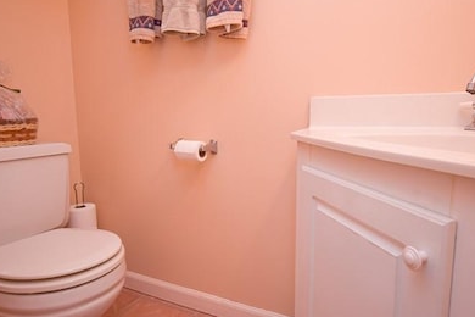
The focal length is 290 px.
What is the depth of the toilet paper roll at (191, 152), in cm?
119.6
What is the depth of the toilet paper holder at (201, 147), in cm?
124.7
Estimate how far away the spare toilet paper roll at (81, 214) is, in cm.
136.6
